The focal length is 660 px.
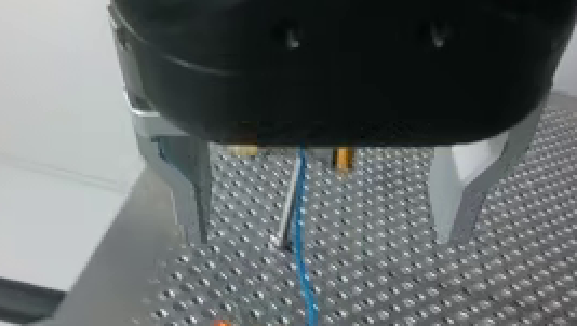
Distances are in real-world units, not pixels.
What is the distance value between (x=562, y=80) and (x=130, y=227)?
1163mm

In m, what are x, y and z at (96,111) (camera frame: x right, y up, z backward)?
(-0.471, 0.127, -1.605)

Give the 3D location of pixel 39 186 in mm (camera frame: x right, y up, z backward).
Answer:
(-637, -61, -1670)

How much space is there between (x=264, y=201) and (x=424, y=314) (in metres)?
0.167

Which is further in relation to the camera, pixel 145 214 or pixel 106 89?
pixel 106 89

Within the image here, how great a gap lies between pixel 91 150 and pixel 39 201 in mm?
181

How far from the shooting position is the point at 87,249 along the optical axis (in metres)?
1.515

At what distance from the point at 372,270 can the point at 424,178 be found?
0.183 metres

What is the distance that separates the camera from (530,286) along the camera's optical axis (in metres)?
0.539

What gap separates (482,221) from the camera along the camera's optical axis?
61.3cm

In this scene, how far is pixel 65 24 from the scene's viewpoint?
1.501 meters

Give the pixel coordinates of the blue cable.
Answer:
[301, 260]

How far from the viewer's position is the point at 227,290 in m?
0.465

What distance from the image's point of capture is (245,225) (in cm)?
53.4

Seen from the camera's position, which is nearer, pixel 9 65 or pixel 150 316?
pixel 150 316

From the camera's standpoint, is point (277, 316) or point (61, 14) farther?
point (61, 14)

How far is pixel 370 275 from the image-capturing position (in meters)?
0.510

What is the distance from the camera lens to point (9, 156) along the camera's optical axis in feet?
5.570
